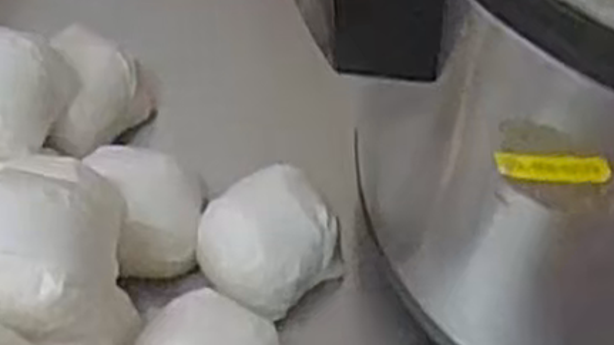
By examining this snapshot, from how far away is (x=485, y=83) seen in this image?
49.2cm

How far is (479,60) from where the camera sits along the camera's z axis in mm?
489

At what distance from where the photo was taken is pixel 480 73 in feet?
1.61

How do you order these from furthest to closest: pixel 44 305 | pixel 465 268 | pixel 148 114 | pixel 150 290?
pixel 148 114 → pixel 150 290 → pixel 465 268 → pixel 44 305

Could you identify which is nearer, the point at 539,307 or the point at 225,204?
the point at 539,307

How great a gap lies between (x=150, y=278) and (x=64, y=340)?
0.11 meters

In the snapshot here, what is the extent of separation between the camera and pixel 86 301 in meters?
0.56

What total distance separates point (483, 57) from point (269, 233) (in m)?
0.20

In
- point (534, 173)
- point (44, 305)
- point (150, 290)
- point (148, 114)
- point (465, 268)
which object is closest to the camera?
point (534, 173)

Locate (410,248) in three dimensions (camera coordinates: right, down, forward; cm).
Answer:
(5.9, 4.4, 61.7)

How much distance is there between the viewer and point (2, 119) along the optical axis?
0.66 meters

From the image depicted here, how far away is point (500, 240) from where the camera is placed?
0.59 m

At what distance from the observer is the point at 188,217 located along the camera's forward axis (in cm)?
67.2

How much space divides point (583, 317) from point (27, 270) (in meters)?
0.29

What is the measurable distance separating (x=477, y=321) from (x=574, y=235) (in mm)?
73

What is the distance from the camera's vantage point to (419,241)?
614mm

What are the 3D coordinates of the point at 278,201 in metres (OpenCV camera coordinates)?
(-0.017, 0.018, 0.651)

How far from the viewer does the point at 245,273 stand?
2.101ft

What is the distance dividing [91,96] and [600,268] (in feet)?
1.13

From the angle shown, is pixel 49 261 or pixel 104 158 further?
pixel 104 158

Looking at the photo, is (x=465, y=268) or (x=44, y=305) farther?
(x=465, y=268)

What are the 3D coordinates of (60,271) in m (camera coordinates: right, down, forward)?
(-0.126, 0.050, 0.545)

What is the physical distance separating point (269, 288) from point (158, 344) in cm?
8.1
